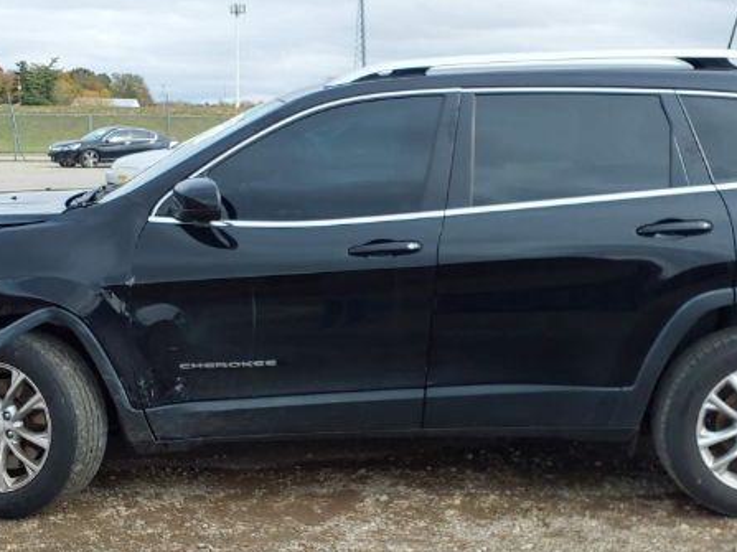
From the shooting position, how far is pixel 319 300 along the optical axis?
4.34 m

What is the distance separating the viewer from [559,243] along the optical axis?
171 inches

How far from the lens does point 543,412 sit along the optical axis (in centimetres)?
443

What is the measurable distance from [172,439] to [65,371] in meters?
0.50

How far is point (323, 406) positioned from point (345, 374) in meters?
0.15

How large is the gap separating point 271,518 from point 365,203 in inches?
51.3

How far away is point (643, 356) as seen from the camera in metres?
4.39

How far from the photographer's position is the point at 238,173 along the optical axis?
4.47 metres

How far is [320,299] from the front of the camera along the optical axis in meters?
4.34

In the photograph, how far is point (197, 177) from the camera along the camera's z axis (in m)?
4.47

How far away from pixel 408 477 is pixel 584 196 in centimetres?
147

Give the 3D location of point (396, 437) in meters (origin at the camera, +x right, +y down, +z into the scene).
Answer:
(0.11, 0.66, 4.51)

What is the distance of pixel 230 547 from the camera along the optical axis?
4133 mm

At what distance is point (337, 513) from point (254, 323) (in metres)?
0.84

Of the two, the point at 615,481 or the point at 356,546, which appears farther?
the point at 615,481

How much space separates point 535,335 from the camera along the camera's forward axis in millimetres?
4369

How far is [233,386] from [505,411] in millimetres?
1081

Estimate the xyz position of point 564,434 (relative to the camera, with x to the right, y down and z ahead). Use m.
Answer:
(0.79, 0.64, 4.47)

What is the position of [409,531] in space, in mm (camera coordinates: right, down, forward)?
(159, 988, 4287)

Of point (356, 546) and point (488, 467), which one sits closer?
point (356, 546)
